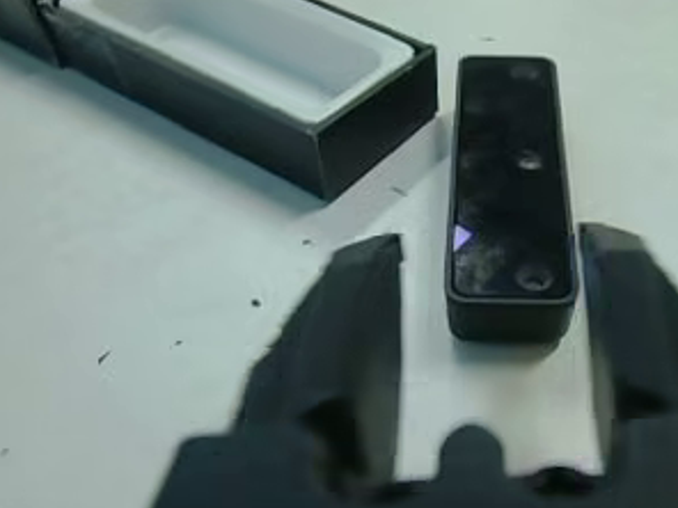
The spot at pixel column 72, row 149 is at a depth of 20.0 cm.
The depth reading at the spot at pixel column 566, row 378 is 13.1 cm.
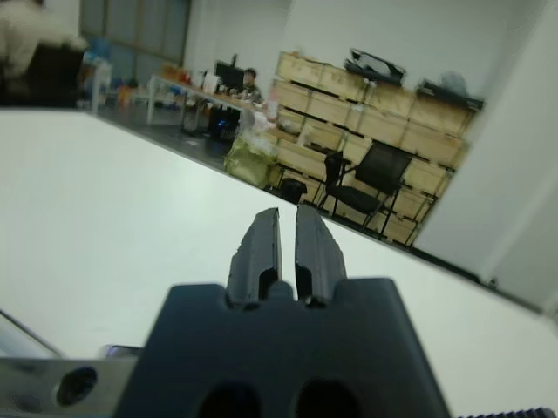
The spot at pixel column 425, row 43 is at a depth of 249.2 cm.
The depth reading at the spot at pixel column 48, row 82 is 164.1 cm.
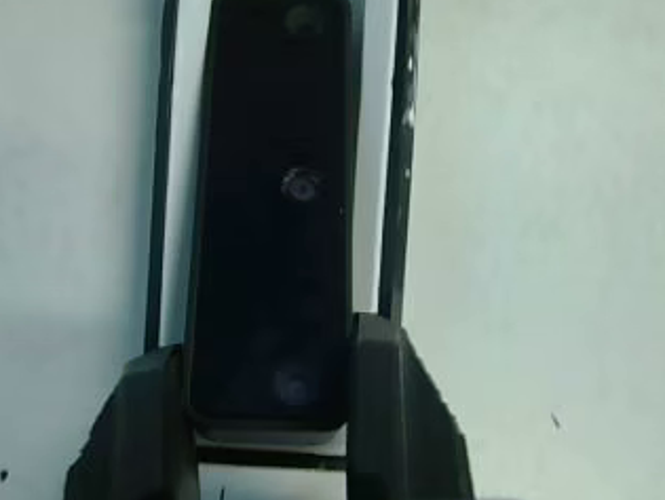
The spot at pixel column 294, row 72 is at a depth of 12.5 cm.
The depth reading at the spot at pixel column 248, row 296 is 11.1 cm.
